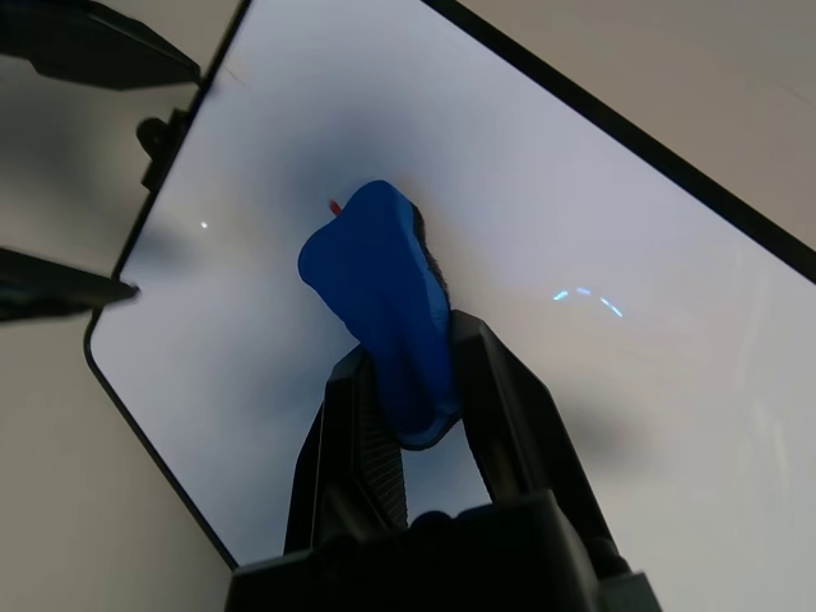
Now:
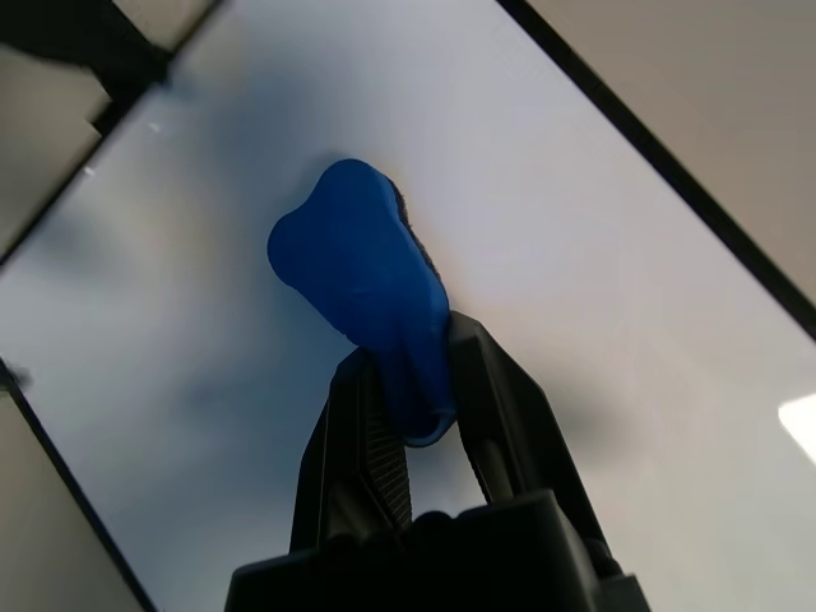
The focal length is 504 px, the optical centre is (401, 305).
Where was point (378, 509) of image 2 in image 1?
on the gripper
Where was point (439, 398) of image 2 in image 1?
on the gripper
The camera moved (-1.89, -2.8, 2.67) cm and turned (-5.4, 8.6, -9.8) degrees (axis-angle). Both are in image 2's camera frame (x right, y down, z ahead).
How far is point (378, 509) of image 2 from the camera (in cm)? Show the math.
In image 1: it moves with the camera, so can't triangulate
Depth by eye ~ 9.3 cm
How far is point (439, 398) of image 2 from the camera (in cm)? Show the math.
In image 1: it moves with the camera, so can't triangulate
Depth by eye ~ 11.8 cm
